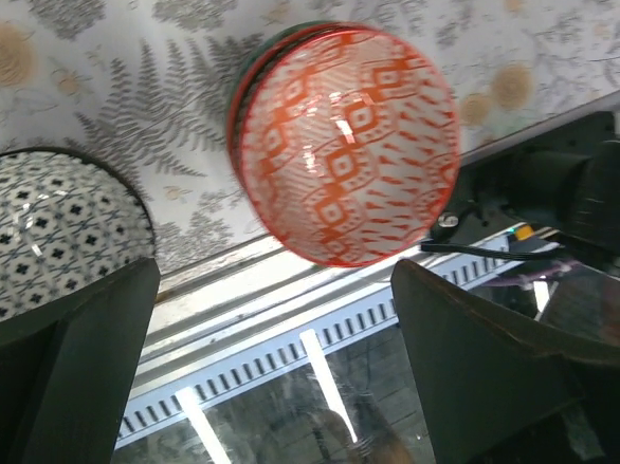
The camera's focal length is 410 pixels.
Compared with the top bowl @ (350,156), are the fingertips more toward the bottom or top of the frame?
The fingertips are closer to the bottom edge than the top bowl @ (350,156).

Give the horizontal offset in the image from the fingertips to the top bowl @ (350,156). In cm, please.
Looks like 4.5 centimetres to the right.

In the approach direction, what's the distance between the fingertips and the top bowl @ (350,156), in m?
0.108 metres more.

